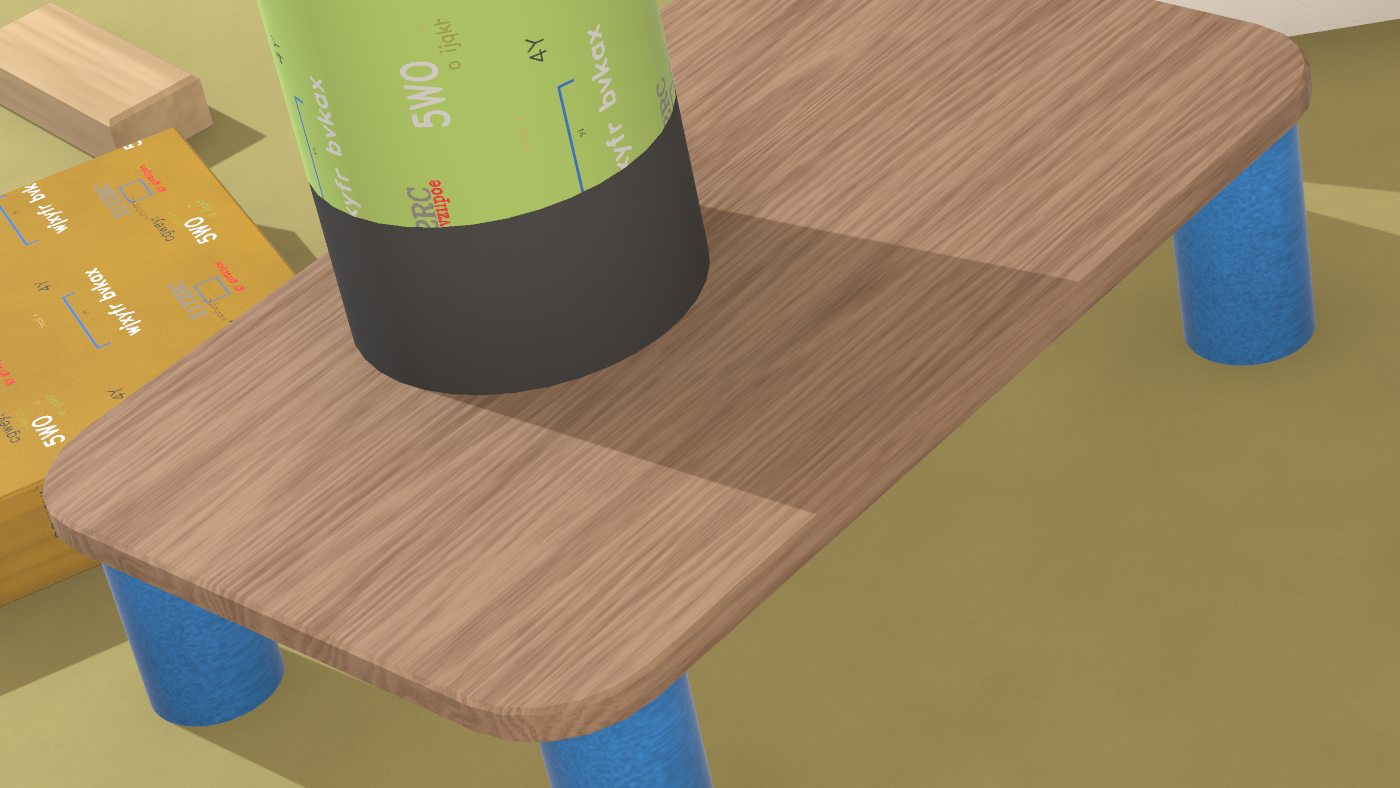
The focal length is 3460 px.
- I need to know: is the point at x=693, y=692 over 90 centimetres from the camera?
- No
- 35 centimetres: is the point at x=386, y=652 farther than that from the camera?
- Yes
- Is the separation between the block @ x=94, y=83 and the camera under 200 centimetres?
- Yes
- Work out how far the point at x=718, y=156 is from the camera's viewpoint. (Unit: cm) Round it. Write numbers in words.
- Seventy-five centimetres
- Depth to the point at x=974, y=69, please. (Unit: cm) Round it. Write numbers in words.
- Seventy-six centimetres
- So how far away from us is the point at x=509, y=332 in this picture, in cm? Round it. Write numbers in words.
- Sixty-eight centimetres
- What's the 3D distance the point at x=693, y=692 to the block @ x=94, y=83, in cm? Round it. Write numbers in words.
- Thirty-one centimetres
